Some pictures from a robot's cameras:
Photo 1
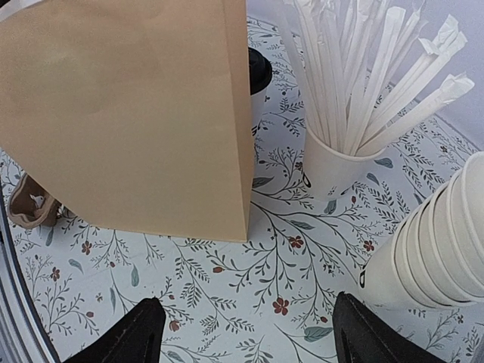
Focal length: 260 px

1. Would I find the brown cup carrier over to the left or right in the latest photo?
Left
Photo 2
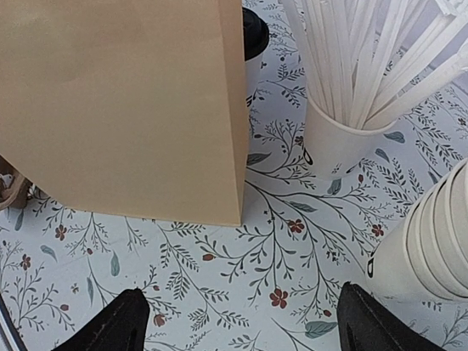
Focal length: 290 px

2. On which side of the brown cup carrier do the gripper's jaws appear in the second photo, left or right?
Right
